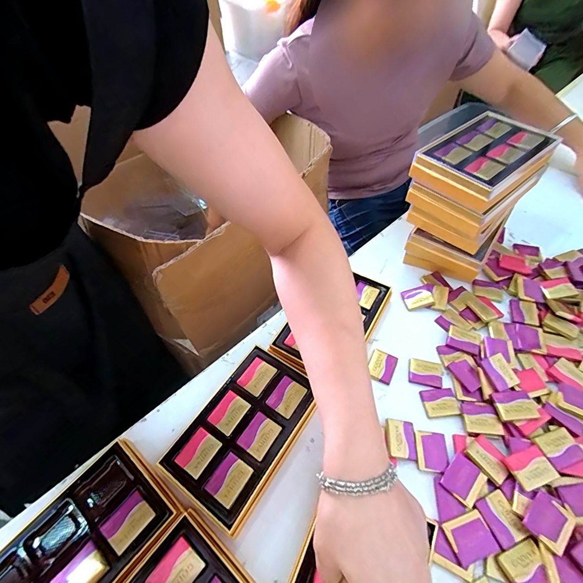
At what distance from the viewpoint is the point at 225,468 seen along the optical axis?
0.316 meters

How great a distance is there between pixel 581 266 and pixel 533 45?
151.9cm

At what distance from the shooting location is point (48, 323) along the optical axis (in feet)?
1.218

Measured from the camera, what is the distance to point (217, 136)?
0.222 metres

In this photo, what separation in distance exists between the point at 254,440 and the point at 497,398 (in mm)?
279

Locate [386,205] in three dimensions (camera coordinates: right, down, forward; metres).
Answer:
(0.238, -0.215, 0.794)

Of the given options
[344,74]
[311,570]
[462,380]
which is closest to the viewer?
[311,570]

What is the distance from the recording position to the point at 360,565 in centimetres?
19.8

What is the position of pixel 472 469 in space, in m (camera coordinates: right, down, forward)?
(0.187, 0.184, 0.329)

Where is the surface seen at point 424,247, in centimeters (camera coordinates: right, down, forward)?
(19.5, -6.4, 46.4)

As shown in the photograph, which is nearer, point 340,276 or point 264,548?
point 340,276

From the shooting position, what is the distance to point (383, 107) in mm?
681

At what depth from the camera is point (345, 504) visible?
206mm

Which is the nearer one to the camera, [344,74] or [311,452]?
[311,452]

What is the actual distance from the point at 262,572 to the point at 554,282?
1.738 ft

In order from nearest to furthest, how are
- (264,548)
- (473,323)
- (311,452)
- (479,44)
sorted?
1. (264,548)
2. (311,452)
3. (473,323)
4. (479,44)

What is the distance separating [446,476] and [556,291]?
0.323 meters

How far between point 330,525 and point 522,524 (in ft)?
0.713

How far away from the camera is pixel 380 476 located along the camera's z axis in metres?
0.216

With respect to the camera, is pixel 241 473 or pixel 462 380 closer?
pixel 241 473

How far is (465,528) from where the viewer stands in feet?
0.977

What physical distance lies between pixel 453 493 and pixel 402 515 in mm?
141

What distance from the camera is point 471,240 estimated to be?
1.385 ft
